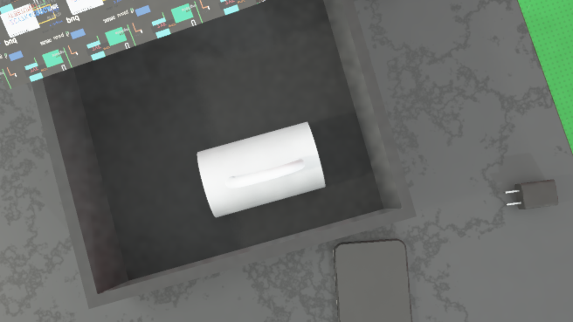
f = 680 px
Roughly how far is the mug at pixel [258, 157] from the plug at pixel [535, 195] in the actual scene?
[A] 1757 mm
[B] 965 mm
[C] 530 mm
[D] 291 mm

D

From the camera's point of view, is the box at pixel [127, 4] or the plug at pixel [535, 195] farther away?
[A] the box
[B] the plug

B

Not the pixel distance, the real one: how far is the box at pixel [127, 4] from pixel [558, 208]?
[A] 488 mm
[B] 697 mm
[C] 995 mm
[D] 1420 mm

A

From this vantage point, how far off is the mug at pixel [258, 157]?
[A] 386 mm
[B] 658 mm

B

